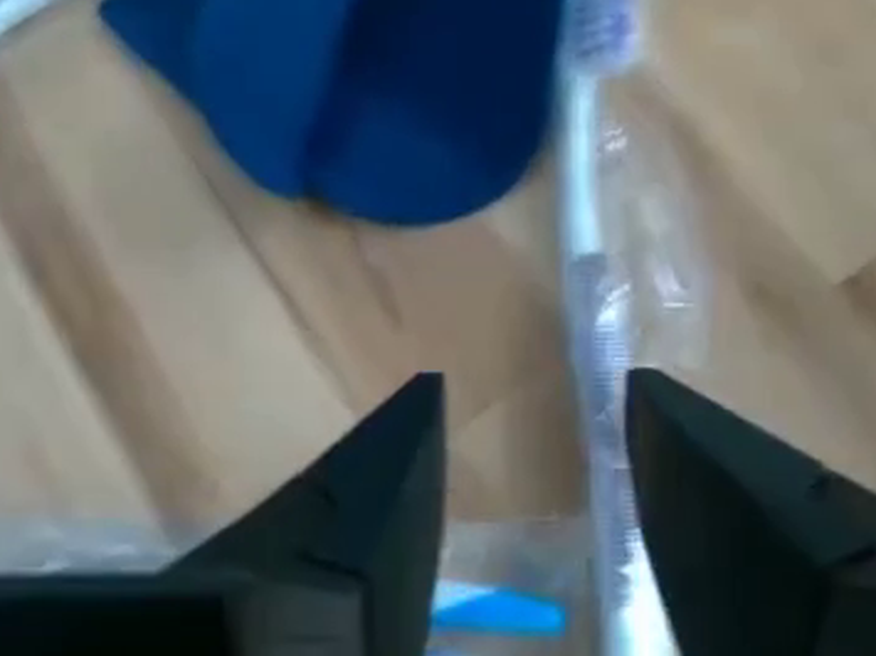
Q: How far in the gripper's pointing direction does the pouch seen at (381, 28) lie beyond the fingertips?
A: The pouch seen at (381, 28): 6.6 centimetres.
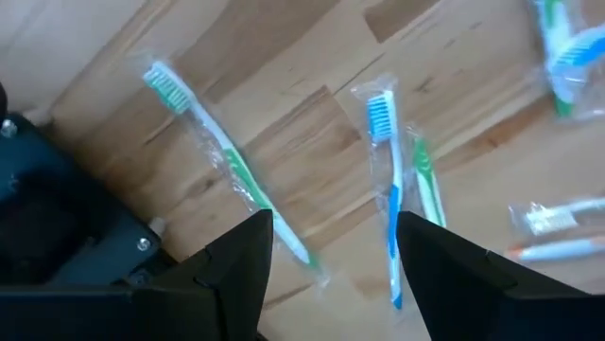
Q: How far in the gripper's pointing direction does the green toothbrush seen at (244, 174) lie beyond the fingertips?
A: The green toothbrush seen at (244, 174): 10.4 centimetres.
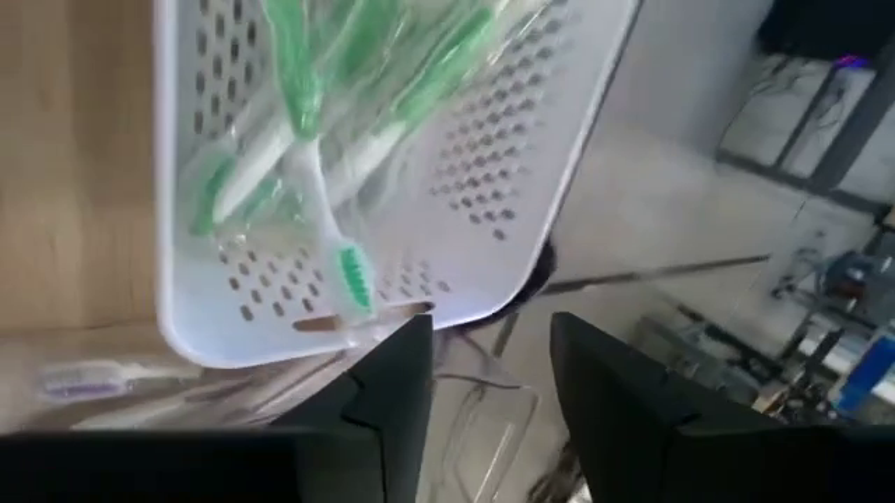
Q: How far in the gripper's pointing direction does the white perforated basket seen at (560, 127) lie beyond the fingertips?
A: The white perforated basket seen at (560, 127): 10.3 centimetres.
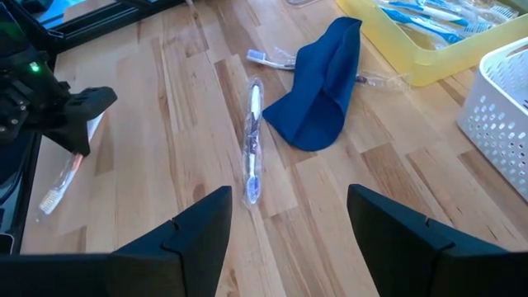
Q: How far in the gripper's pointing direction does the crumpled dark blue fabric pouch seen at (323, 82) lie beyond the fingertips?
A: The crumpled dark blue fabric pouch seen at (323, 82): 25.9 centimetres.
